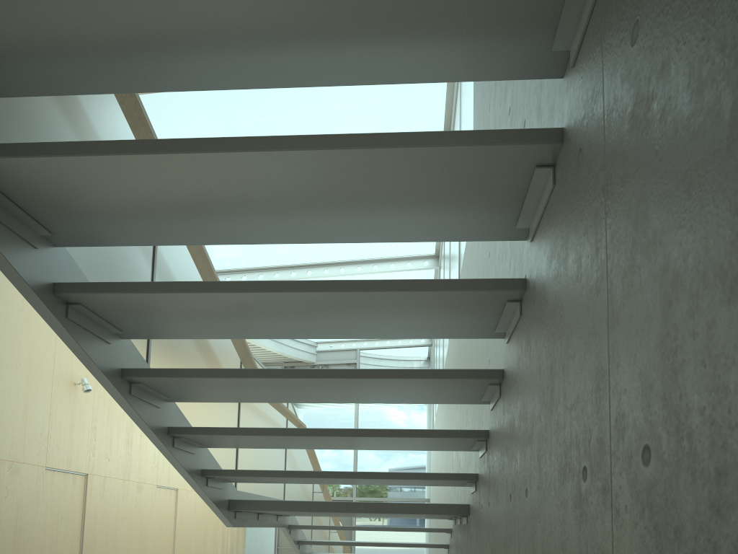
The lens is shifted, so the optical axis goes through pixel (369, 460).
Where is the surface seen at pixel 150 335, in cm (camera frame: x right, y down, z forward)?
(-86, -49, 240)

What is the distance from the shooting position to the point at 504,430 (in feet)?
7.56

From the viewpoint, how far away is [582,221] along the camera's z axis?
123cm

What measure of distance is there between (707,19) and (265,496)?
14.3ft

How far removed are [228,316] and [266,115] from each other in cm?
580

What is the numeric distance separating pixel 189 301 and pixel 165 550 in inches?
374

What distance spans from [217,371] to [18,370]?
541 cm

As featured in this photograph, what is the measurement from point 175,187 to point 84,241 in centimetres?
51

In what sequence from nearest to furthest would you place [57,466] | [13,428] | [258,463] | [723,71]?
[723,71]
[258,463]
[13,428]
[57,466]

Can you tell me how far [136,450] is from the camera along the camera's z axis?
956 cm

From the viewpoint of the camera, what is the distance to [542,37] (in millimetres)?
1301

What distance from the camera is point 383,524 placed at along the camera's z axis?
613 inches

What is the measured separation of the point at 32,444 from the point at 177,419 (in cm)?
487

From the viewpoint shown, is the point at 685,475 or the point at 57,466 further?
the point at 57,466

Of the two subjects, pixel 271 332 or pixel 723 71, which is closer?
pixel 723 71

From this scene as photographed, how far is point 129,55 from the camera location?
1.38 meters

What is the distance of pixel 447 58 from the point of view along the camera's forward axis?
4.49 ft

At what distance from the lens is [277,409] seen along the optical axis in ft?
16.0

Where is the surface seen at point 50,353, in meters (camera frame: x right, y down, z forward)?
(-3.79, -1.28, 7.28)

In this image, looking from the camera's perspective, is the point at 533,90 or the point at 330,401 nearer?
the point at 533,90

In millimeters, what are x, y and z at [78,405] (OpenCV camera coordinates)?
(-3751, -714, 7898)

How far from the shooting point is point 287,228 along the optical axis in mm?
1838

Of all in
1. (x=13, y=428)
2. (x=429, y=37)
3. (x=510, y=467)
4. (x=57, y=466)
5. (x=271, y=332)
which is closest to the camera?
(x=429, y=37)
